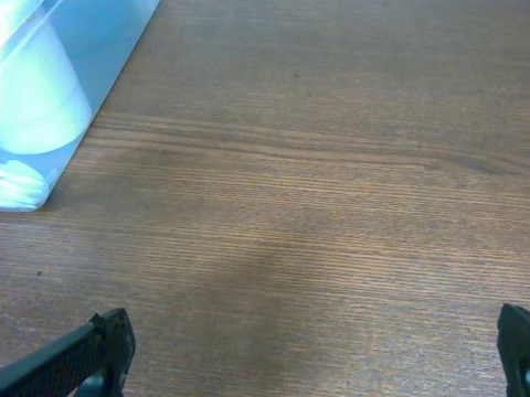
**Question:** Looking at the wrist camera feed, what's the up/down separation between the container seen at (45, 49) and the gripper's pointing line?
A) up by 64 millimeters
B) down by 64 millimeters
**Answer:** A

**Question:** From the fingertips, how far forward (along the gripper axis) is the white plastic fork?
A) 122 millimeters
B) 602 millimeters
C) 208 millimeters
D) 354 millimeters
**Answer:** A

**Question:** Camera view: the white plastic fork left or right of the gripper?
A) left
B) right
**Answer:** A

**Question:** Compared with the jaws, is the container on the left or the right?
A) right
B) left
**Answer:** B

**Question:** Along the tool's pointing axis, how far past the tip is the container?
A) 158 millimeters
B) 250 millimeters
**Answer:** A

